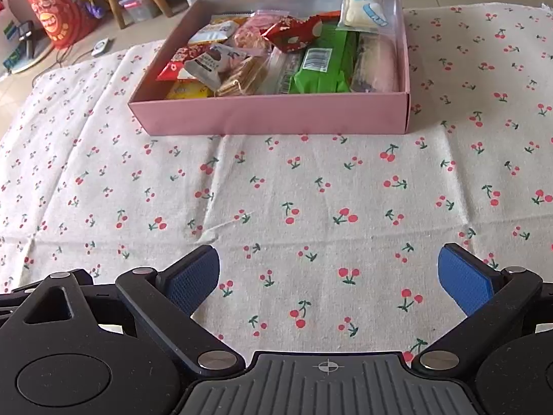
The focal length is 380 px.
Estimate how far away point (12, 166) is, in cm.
36.1
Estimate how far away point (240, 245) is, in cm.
26.5
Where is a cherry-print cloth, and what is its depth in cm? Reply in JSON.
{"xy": [354, 194], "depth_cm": 28.1}
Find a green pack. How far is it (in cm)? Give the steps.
Location: (323, 64)
Edges: (304, 57), (353, 64)
Size in pixels = √((353 − 304)² + (64 − 57)²) = 49 px
True size ≈ 4.2 cm
Depth = focal length × true size ÷ size in pixels = 380 × 4.2 ÷ 49 = 32.6 cm
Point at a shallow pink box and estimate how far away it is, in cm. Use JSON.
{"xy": [273, 115], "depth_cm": 30.8}
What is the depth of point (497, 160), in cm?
28.1
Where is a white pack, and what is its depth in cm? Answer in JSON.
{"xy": [369, 6], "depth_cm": 33.5}
